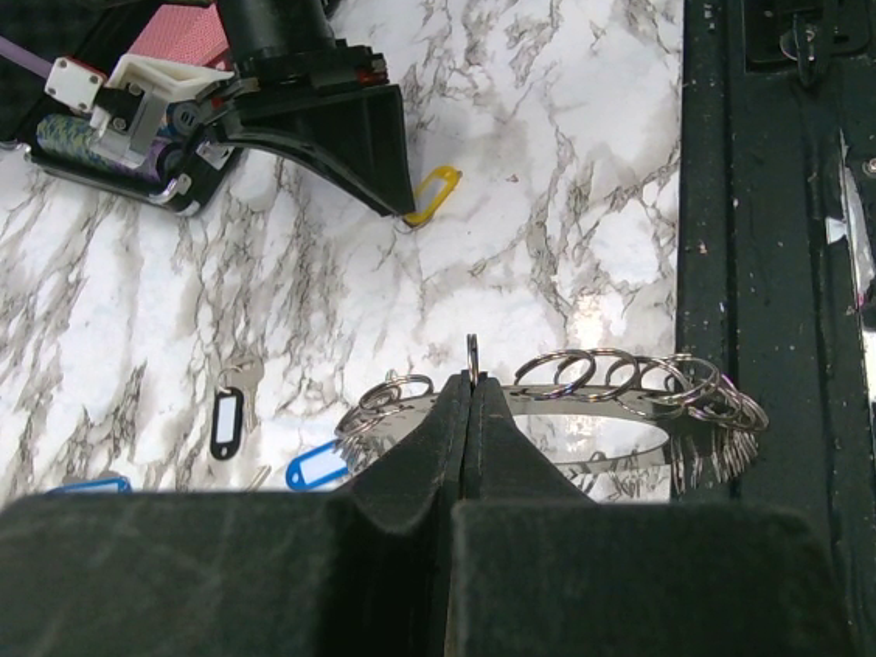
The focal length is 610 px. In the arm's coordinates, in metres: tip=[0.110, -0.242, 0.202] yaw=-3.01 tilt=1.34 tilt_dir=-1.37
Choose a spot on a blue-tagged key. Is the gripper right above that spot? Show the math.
Blue-tagged key: pixel (319, 465)
Going straight down, the gripper lands at: (605, 507)
Offset right in the image ≈ -0.169 m
Offset up in the image ≈ 0.032 m
Image right, in the arm's axes = (cos(yaw), sin(yaw)) = (cos(-3.01), sin(-3.01)) = (-0.991, -0.131)
Image up, in the arm's axes = (-sin(yaw), cos(yaw)) = (0.131, -0.991)
Move = offset right * image right + offset up * image up = -0.169 * (-0.991, -0.131) + 0.032 * (0.131, -0.991) = (0.172, -0.010) m
Goal = tip + move = (0.110, -0.242) + (0.172, -0.010) = (0.282, -0.252) m
Length of the move = sqrt(0.172^2 + (-0.010)^2) = 0.172 m
Lined up (within 0.02 m)? 0.172 >= 0.02, so no
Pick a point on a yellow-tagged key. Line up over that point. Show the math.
Yellow-tagged key: pixel (446, 176)
Going straight down, the gripper lands at: (605, 507)
Offset right in the image ≈ -0.092 m
Offset up in the image ≈ 0.228 m
Image right, in the arm's axes = (cos(yaw), sin(yaw)) = (cos(-3.01), sin(-3.01)) = (-0.991, -0.131)
Image up, in the arm's axes = (-sin(yaw), cos(yaw)) = (0.131, -0.991)
Move = offset right * image right + offset up * image up = -0.092 * (-0.991, -0.131) + 0.228 * (0.131, -0.991) = (0.121, -0.214) m
Goal = tip + move = (0.110, -0.242) + (0.121, -0.214) = (0.231, -0.456) m
Length of the move = sqrt(0.121^2 + (-0.214)^2) = 0.246 m
Already lined up (within 0.02 m)? 0.246 >= 0.02, so no
